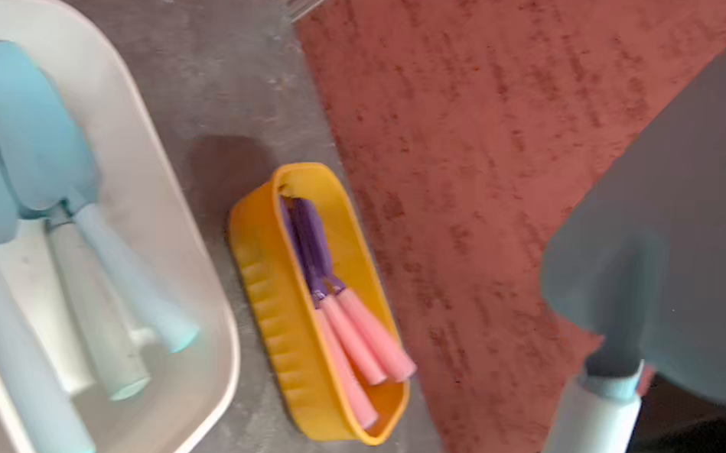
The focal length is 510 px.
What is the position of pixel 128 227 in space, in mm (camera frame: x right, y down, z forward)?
(-156, 0, 318)

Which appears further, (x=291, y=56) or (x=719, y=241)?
(x=291, y=56)

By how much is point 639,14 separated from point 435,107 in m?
0.24

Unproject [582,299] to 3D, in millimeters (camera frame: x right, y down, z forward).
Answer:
(59, 20, 168)

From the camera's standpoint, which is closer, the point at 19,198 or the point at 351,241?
the point at 19,198

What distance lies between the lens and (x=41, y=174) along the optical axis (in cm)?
26.8

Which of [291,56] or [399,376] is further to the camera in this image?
[291,56]

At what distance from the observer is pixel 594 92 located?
29.68 inches

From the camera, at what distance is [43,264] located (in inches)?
10.54

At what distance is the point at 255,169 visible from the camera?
546 mm

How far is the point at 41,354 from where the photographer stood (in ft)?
0.67

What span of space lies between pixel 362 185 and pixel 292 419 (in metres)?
0.45

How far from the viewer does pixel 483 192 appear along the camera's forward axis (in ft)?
2.63

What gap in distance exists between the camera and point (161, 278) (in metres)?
0.31

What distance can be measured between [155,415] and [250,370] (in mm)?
151

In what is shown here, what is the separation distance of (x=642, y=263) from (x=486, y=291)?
66.9 centimetres

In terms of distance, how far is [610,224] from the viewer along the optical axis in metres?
0.17
